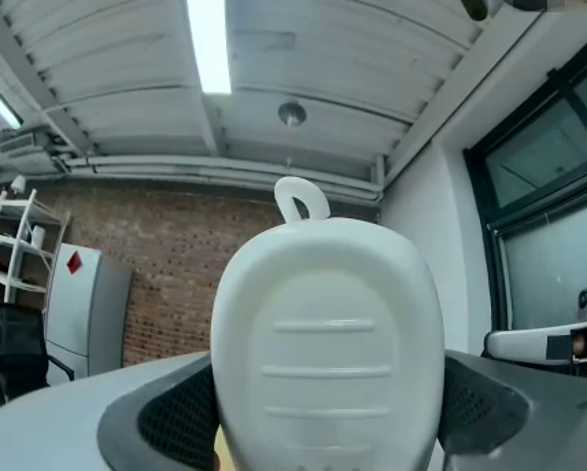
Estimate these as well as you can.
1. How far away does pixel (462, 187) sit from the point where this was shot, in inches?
Looks like 47.1 inches.
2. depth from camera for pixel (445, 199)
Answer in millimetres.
Estimated at 1245 millimetres.
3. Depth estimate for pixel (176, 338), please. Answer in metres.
Looks like 1.669 metres.
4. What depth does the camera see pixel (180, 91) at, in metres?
That's 1.492 metres.
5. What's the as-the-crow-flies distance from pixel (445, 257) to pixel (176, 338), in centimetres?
About 231.1 centimetres.
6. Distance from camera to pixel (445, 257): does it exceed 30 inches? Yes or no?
Yes.
